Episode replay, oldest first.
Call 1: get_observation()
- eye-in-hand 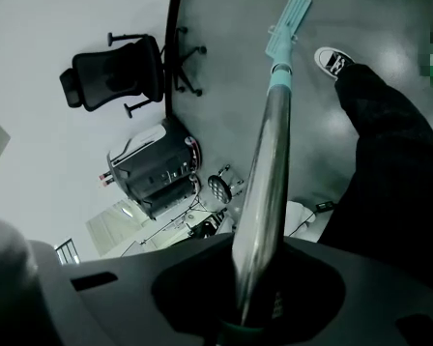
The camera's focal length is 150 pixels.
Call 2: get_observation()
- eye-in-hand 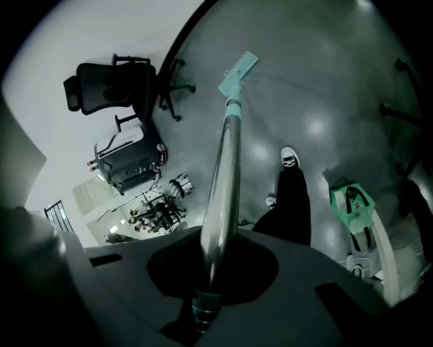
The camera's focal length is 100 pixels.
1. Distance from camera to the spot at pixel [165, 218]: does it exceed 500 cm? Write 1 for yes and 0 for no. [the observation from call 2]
0
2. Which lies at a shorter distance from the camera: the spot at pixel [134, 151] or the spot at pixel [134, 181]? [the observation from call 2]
The spot at pixel [134, 151].
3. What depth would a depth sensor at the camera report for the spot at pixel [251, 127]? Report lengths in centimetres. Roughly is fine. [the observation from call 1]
Roughly 103 cm.
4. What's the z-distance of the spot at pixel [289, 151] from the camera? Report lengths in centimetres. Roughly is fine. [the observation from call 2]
Roughly 55 cm.
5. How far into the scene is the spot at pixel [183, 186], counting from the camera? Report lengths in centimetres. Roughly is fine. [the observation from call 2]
Roughly 151 cm.
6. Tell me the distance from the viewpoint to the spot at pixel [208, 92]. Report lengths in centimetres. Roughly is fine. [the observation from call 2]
Roughly 76 cm.
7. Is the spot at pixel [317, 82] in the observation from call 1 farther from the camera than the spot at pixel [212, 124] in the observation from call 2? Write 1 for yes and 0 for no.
0
